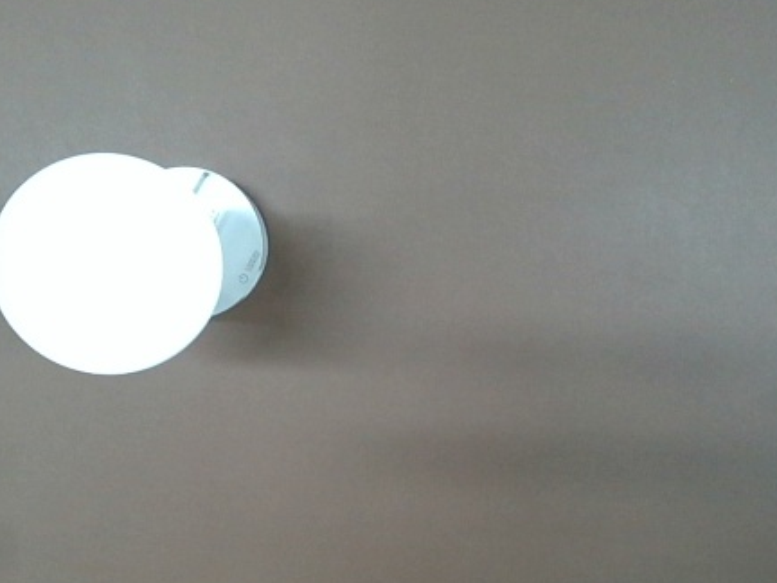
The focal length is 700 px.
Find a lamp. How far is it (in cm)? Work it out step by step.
Location: (117, 251)
Edge pixels: (106, 372), (144, 161)
Apparent size = √((144 - 106)² + (372 - 161)²) = 214 px
Real size ≈ 11.1 cm
Depth = focal length × real size / apparent size = 700 × 11.1 / 214 = 36.3 cm
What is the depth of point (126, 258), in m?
0.356
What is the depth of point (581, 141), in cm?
56.8
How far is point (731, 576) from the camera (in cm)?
63.9
